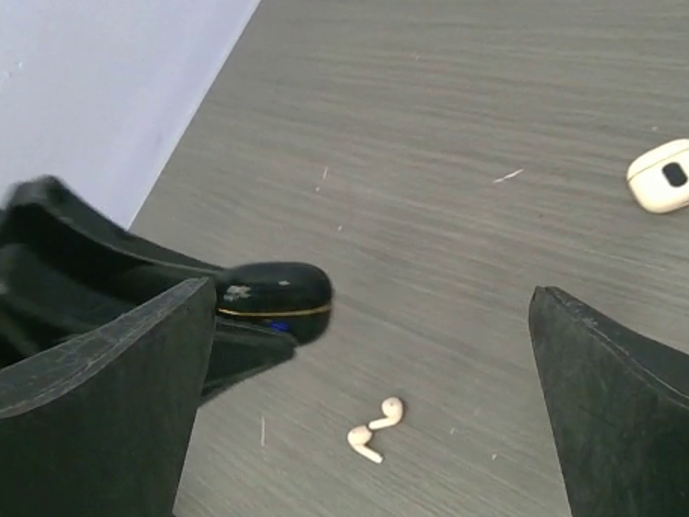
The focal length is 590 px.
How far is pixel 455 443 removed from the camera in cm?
41.5

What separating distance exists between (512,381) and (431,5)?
0.39m

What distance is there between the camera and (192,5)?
0.76 metres

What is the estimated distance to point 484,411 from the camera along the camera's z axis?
412 mm

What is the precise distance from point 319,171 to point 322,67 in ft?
0.44

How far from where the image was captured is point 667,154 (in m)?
0.38

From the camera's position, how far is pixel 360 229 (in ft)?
1.73

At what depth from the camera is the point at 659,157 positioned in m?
0.38

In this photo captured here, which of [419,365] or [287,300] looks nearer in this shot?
[287,300]

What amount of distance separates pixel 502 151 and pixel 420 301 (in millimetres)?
141

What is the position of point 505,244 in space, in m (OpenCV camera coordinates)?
(0.124, -0.011, 0.448)

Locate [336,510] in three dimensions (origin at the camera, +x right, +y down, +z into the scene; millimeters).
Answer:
(-6, 185, 445)

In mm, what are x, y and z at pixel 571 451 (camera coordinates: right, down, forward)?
(46, 39, 118)

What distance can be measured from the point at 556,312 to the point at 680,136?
13.84 inches

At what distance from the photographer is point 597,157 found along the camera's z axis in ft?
1.42

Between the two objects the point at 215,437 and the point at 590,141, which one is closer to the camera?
the point at 590,141

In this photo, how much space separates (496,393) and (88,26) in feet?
1.95

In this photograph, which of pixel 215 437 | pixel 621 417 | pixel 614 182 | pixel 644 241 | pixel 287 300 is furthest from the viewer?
pixel 215 437

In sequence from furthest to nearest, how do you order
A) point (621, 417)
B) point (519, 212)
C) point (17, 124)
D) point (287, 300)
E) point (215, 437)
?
point (17, 124) > point (215, 437) > point (519, 212) > point (287, 300) > point (621, 417)

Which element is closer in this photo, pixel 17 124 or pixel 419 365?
pixel 419 365

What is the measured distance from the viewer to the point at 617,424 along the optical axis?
0.10 meters

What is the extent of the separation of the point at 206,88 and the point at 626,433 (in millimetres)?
738

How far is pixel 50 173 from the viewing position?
2.284 ft
